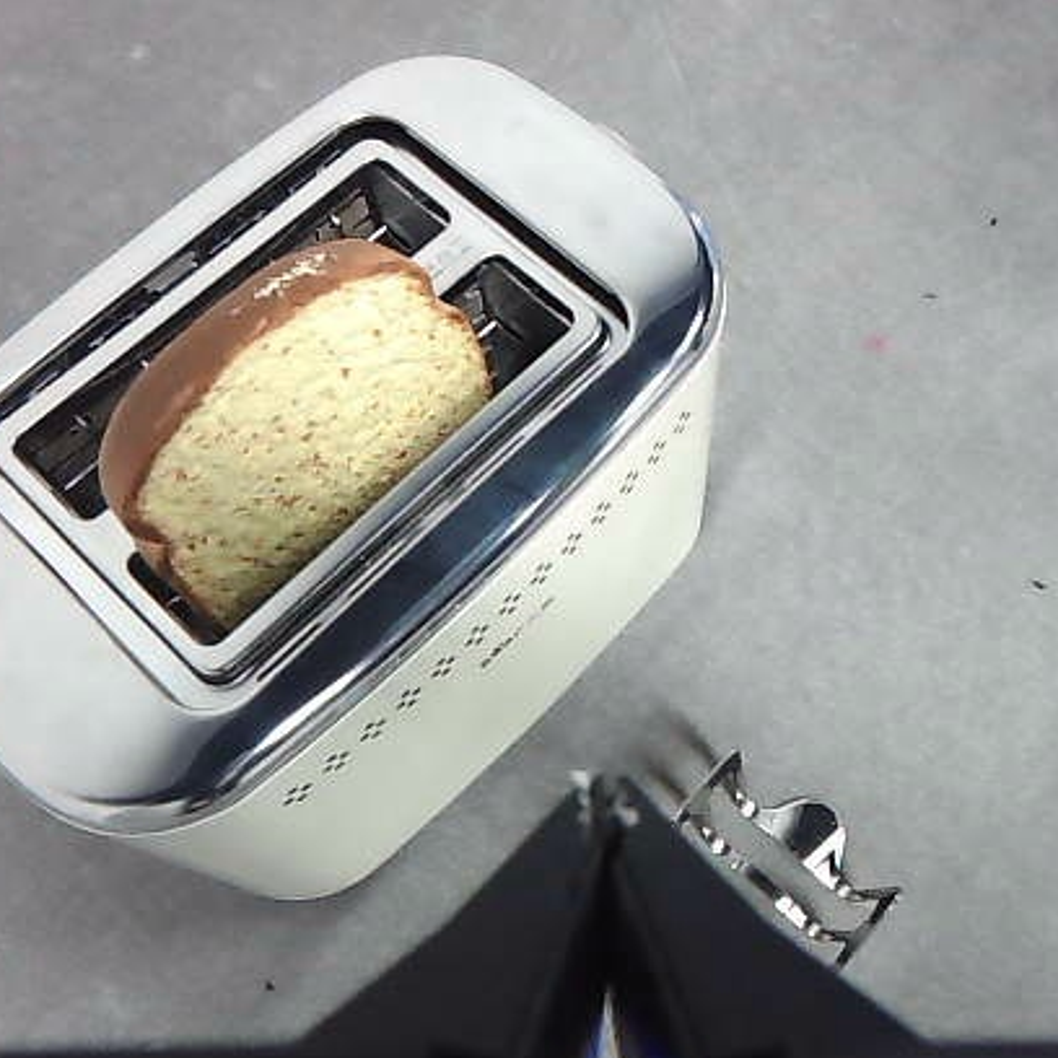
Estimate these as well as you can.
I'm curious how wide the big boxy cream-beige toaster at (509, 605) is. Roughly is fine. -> 10 inches
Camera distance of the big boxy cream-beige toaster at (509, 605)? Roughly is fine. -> 14 inches
